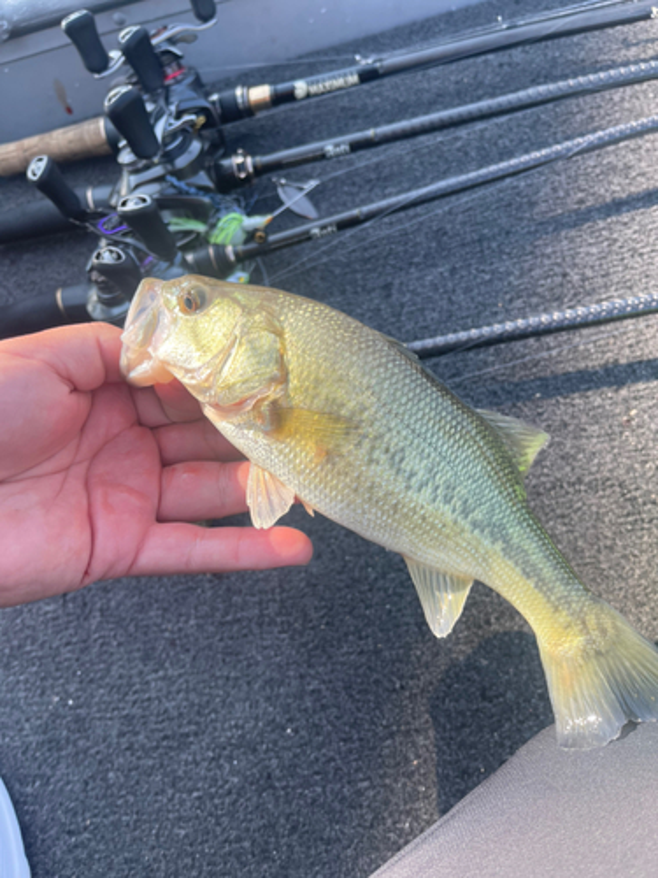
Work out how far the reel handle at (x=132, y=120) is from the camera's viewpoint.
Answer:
About 32.9 cm
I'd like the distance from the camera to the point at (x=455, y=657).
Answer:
About 34.4 cm
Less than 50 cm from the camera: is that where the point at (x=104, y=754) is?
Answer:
Yes
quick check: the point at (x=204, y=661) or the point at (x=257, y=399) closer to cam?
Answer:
The point at (x=257, y=399)
